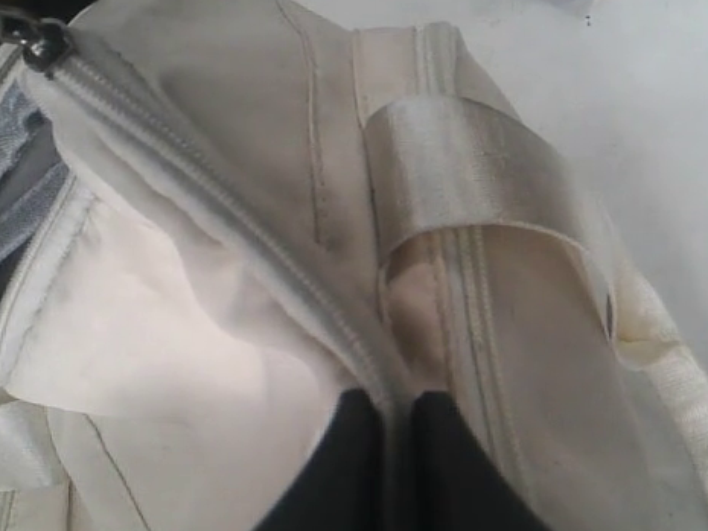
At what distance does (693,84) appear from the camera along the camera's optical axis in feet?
0.94

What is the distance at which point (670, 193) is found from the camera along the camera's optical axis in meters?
0.27

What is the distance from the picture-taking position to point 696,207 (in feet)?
0.87

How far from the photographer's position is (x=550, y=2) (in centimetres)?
34.6

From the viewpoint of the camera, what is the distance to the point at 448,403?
0.360 ft

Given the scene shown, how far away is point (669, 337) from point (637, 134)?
0.09m

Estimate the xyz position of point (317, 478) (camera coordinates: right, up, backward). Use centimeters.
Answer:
(-0.4, -2.5, -9.0)

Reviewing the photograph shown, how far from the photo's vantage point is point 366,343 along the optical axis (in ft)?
0.39

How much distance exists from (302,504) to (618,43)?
287mm

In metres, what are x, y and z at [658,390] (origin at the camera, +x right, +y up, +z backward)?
(0.098, -0.040, -0.240)

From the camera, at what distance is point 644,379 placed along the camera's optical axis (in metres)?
0.24

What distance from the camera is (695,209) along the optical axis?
0.874ft

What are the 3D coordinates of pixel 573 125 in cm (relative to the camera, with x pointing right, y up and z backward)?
(9.2, 5.8, -30.9)

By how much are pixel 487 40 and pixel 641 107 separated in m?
0.09

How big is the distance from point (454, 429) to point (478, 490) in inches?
0.61

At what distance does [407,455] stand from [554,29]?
11.09 inches

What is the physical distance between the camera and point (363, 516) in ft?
0.27

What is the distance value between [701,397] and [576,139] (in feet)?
0.39
